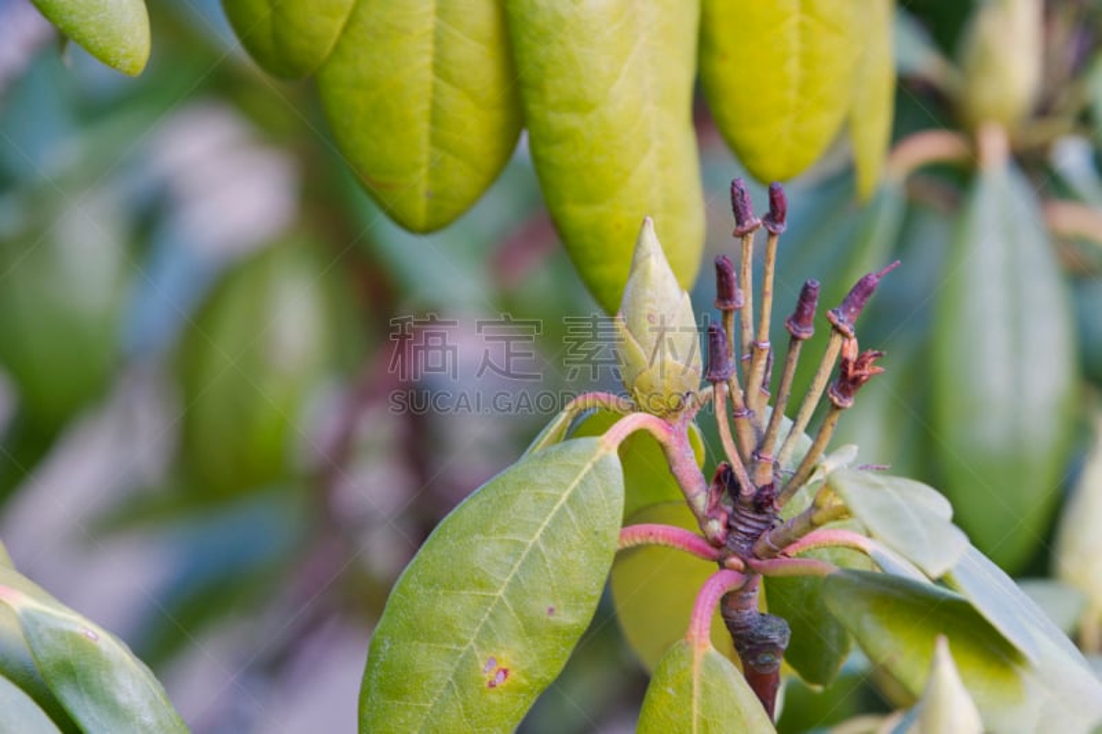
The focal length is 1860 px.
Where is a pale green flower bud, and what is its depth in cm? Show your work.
Position in the image: (656, 332)
Opposite edges: (646, 218), (664, 416)
Size in pixels = √((664 − 646)² + (416 − 218)²) = 199 px
Physical size ≈ 2.8 cm
Distance = focal length × physical size / size in pixels = 1860 × 2.8 / 199 = 26.2 cm
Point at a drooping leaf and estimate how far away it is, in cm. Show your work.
Position in the image: (1003, 369)
Opposite edges: (1003, 163), (1006, 568)
Size in pixels = √((1006 − 1003)² + (568 − 163)²) = 405 px
Physical size ≈ 9.3 cm
Distance = focal length × physical size / size in pixels = 1860 × 9.3 / 405 = 42.7 cm
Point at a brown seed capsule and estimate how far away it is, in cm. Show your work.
Position in the image: (857, 300)
Opposite edges: (834, 327), (896, 260)
Size in pixels = √((896 − 834)² + (327 − 260)²) = 91 px
Physical size ≈ 1.2 cm
Distance = focal length × physical size / size in pixels = 1860 × 1.2 / 91 = 24.5 cm
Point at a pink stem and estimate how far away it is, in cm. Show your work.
Position in the image: (667, 539)
Opposite edges: (620, 530), (718, 548)
Size in pixels = √((718 − 620)² + (548 − 530)²) = 100 px
Physical size ≈ 1.4 cm
Distance = focal length × physical size / size in pixels = 1860 × 1.4 / 100 = 26.0 cm
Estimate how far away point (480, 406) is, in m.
0.536
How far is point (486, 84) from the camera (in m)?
0.299
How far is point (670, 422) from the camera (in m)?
0.262
